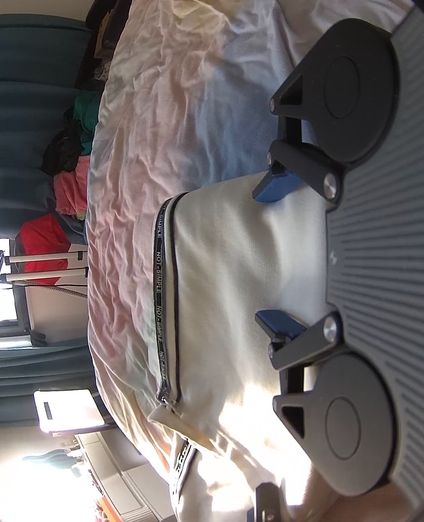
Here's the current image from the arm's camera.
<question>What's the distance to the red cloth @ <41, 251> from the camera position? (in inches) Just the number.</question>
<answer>39.0</answer>
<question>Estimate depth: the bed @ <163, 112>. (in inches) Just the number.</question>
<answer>11.6</answer>
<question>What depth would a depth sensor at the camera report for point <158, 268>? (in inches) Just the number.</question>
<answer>8.7</answer>
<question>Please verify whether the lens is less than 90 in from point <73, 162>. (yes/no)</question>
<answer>yes</answer>
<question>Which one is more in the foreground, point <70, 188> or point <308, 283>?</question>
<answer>point <308, 283></answer>
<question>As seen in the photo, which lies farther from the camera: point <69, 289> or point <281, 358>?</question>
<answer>point <69, 289></answer>
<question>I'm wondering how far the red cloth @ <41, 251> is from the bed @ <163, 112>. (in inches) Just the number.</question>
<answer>41.3</answer>
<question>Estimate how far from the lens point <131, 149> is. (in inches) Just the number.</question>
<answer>14.2</answer>
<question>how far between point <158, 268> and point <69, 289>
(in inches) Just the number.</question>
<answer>45.1</answer>
